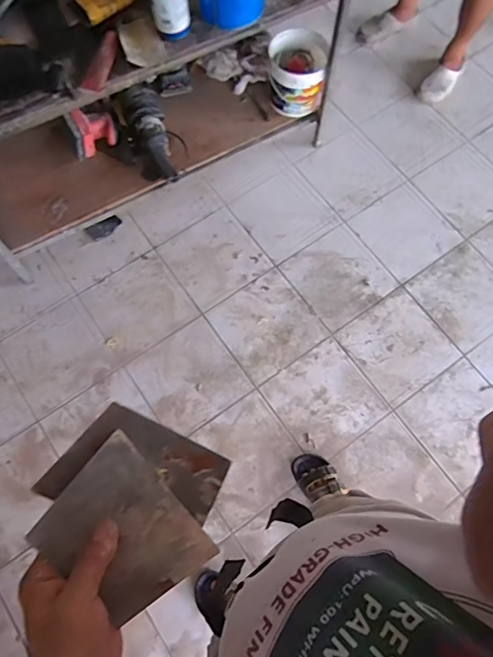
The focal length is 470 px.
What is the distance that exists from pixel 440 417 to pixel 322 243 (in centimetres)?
66.3

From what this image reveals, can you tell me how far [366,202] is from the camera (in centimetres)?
163.7

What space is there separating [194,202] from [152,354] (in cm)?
54.8

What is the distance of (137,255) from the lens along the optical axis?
1574mm

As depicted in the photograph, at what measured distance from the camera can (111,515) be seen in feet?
1.225

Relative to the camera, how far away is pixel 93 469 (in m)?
0.367

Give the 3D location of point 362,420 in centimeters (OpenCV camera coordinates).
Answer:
(34.2, 27.3, 139.7)

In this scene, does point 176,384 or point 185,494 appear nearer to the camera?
point 185,494

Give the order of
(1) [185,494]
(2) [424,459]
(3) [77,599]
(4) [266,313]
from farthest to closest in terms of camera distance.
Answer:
1. (4) [266,313]
2. (2) [424,459]
3. (1) [185,494]
4. (3) [77,599]

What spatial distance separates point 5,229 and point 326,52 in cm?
114.2

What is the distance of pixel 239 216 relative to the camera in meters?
1.618

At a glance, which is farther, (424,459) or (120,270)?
(120,270)

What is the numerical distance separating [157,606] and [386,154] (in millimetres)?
1606

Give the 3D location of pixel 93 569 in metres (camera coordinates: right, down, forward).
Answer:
(-0.112, 0.176, 0.346)

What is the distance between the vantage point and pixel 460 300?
59.89 inches

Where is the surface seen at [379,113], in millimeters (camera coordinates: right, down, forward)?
(489, -791, 1738)

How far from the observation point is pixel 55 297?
1525mm

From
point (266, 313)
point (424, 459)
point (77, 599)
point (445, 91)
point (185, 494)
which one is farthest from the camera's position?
point (445, 91)

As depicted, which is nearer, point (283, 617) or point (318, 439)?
point (283, 617)

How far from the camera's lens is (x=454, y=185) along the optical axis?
1655 mm

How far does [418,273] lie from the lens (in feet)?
5.079

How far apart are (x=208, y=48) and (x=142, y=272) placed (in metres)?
0.688

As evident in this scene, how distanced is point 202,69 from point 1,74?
0.755 meters
